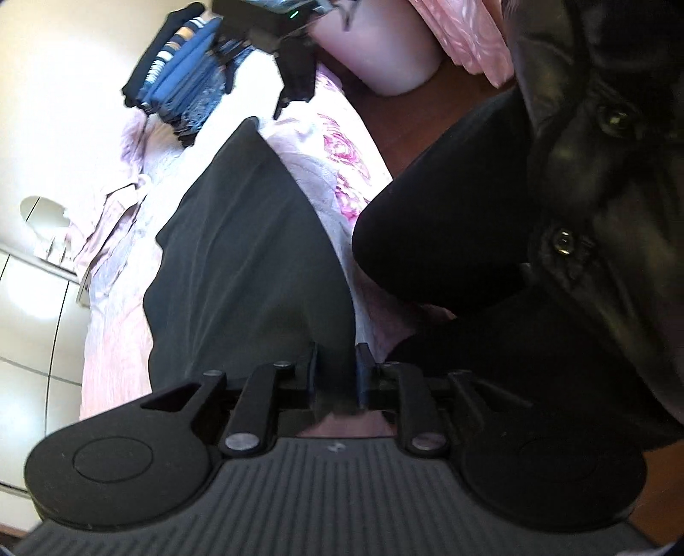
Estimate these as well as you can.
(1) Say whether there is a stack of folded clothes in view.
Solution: Yes, there is.
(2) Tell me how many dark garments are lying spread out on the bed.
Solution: There is one dark garment spread out on the bed.
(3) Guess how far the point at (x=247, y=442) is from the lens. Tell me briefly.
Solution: Roughly 6.1 cm.
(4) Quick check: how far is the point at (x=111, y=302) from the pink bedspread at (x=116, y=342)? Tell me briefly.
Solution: Around 24.5 cm.
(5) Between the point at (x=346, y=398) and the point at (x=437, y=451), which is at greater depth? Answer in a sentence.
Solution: That's the point at (x=346, y=398).
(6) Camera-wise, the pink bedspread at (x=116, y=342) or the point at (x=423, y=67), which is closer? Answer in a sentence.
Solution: The pink bedspread at (x=116, y=342) is the nearer one.
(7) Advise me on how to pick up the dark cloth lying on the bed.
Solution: Pinch a single edge or corner gently and lift slowly, so the bedding underneath isn't pulled up with it.
